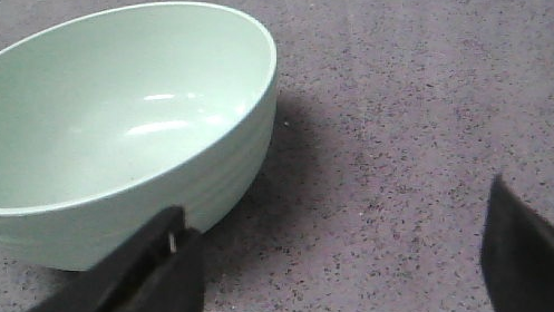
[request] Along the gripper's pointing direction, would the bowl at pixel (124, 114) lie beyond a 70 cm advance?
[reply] Nope
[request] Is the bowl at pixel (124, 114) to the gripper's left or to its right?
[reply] Should be left.
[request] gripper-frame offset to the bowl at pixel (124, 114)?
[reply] Move 15.4 cm to the left, 8.6 cm down and 27.2 cm forward.
